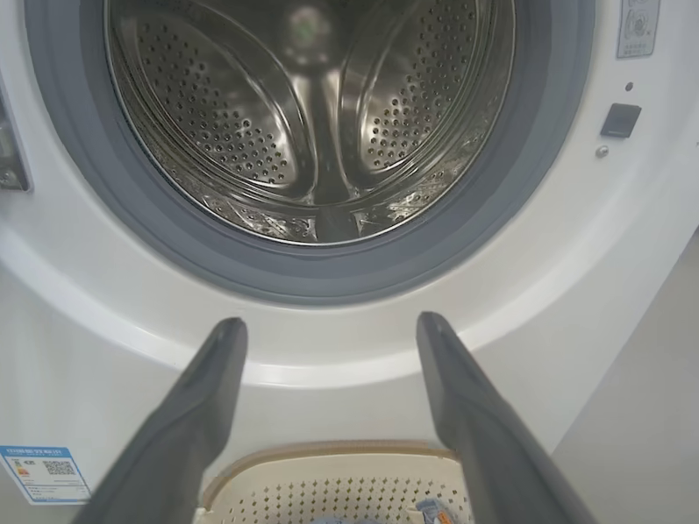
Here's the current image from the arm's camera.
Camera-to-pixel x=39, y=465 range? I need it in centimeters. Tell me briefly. 39.1 cm, roughly.
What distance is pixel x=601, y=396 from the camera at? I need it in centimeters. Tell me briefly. Roughly 67.5 cm from the viewpoint.
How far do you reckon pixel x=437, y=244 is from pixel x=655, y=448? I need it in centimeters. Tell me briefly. 53.9 cm or so.
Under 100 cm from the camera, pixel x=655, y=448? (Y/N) Y
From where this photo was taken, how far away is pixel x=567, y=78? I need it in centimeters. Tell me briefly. About 25.9 cm.
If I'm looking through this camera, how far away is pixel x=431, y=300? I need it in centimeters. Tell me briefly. About 35.4 cm from the camera.
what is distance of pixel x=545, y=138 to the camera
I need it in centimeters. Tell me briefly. Approximately 28.1 cm.
